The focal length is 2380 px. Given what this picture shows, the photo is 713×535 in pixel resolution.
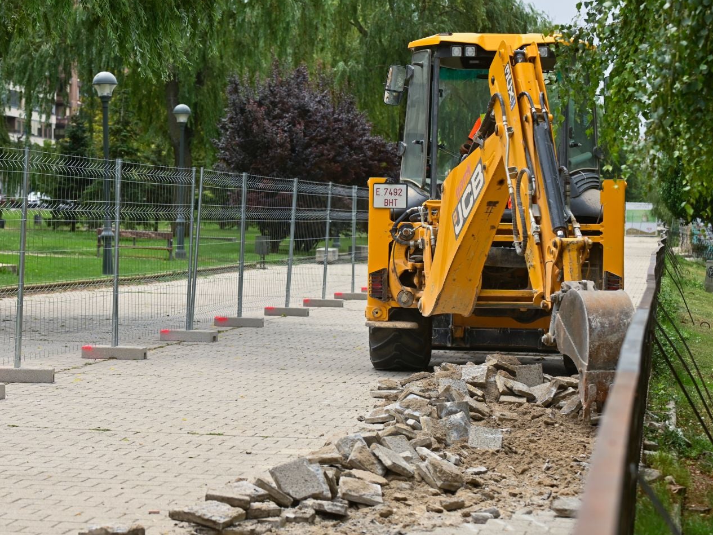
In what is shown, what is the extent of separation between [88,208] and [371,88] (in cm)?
4969

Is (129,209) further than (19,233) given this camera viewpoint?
Yes

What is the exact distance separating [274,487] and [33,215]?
34.4 ft

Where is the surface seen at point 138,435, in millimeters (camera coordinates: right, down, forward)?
(-1505, 1159, 16379)

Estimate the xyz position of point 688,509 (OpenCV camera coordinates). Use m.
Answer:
(1.85, 1.35, 13.35)

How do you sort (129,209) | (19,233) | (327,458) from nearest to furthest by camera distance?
1. (327,458)
2. (19,233)
3. (129,209)

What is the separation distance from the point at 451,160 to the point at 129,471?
11113 millimetres

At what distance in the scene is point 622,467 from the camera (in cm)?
454

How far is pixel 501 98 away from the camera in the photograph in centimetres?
1762

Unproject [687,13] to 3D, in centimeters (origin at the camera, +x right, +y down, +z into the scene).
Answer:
(151, -116, 1091)

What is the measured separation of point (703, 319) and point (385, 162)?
105ft

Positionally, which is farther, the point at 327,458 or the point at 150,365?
the point at 150,365

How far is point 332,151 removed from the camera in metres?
68.0

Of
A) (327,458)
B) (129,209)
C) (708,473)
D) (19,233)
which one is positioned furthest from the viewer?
(129,209)

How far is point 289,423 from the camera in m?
17.5

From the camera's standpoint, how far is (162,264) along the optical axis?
2992cm

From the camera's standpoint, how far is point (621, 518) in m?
6.42

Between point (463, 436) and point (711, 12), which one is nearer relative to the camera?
point (711, 12)

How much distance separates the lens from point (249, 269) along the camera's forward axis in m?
35.7

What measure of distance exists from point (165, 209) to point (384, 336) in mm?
5773

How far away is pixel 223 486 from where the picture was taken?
13.0 meters

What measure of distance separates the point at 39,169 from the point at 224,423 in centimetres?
546

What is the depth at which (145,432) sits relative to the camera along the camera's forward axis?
16.6 m
